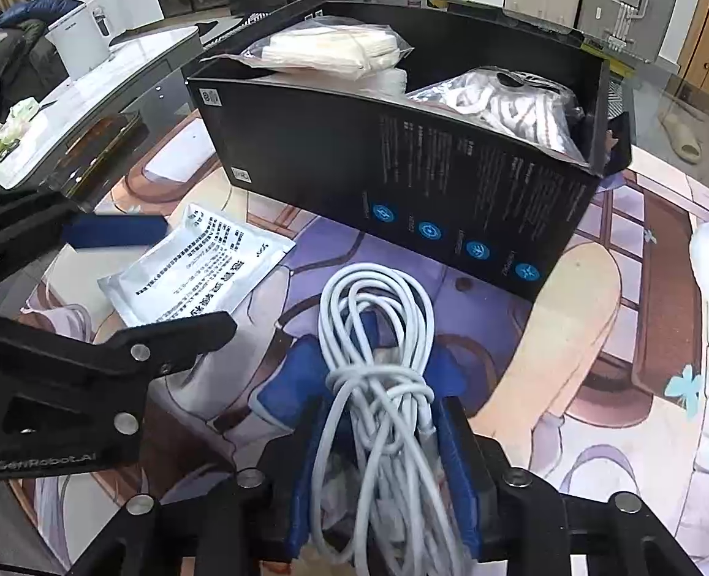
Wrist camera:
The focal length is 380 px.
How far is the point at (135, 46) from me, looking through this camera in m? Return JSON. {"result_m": 0.766}
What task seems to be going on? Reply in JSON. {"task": "packing or unpacking items with a gripper, which is holding a bundled cable"}
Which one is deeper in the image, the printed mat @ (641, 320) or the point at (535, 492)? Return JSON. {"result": "printed mat @ (641, 320)"}
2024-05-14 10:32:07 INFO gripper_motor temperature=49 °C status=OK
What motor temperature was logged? The logged gripper motor temperature was 49 °C.
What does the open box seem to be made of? Black printed cardboard
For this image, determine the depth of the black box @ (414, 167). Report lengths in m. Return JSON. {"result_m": 0.126}
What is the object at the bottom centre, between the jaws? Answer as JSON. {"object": "coiled light grey cable"}
